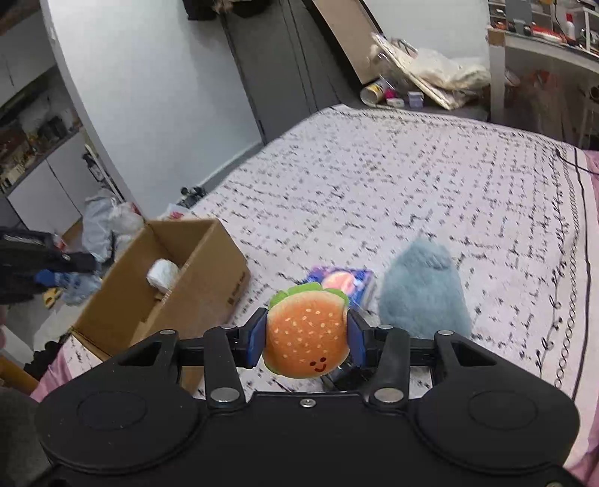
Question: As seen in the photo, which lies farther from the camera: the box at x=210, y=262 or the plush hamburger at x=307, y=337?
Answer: The farther one is the box.

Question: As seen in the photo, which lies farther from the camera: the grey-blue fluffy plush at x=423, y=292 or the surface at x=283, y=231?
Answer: The farther one is the surface at x=283, y=231.

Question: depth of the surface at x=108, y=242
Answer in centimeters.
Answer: That's 125.2 cm.

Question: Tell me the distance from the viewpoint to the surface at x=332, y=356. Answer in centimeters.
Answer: About 11.8 cm from the camera.

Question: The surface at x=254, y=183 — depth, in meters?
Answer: Estimated at 0.534 m.

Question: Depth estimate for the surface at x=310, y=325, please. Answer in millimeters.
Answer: It's roughly 121 mm from the lens.

